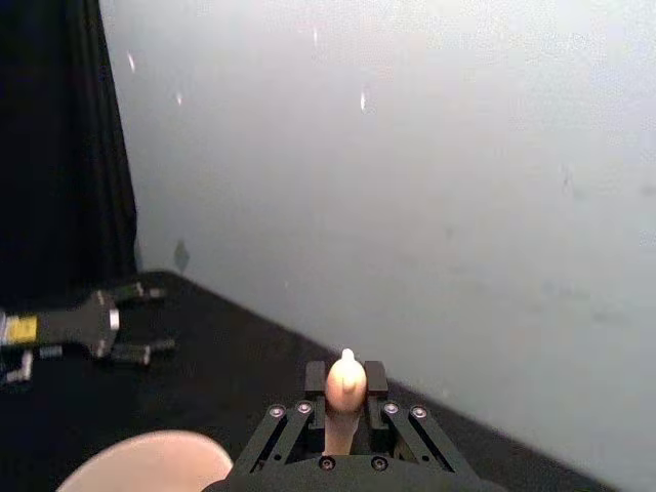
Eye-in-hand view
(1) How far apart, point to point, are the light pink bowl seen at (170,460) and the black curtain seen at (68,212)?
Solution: 82.1 cm.
